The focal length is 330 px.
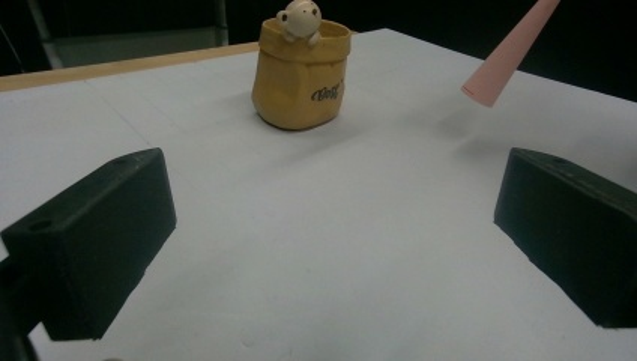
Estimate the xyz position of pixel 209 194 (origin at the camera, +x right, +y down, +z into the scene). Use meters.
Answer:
(-0.071, 0.009, 0.210)

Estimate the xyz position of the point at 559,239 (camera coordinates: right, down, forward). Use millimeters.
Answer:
(53, 13, 71)

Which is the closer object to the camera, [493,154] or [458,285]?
[458,285]

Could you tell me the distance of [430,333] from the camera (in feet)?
0.492

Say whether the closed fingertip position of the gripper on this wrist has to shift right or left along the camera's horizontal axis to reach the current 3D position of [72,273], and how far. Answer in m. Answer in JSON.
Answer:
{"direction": "left", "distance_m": 0.046}

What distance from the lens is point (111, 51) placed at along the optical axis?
1389 mm

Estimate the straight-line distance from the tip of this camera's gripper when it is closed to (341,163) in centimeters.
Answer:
14.8

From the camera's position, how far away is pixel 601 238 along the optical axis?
0.205 feet

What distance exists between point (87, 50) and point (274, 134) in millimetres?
1477

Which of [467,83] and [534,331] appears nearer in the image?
[534,331]

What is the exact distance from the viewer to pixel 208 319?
0.144 metres

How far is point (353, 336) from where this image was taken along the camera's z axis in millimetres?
145

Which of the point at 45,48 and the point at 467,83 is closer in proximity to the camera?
the point at 467,83

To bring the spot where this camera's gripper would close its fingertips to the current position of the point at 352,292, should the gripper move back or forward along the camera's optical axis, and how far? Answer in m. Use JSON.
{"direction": "forward", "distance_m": 0.055}

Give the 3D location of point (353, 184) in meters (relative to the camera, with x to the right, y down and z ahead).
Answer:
(0.025, 0.002, 0.235)

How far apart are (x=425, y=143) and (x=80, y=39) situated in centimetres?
155.7

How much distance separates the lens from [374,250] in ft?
0.613

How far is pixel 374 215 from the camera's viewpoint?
210 millimetres

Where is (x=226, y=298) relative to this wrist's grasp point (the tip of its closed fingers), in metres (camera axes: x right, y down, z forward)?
(-0.049, 0.060, 0.045)

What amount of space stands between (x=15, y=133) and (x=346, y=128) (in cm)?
25.9

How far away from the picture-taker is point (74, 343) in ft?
0.377

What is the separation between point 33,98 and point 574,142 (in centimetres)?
51.3

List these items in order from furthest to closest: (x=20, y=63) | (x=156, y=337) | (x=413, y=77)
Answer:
(x=20, y=63)
(x=413, y=77)
(x=156, y=337)

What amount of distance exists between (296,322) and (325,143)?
16.1cm

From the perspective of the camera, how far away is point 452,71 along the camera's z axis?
0.468m

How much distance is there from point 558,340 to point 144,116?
1.053 ft

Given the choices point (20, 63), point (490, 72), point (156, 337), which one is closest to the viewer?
point (156, 337)
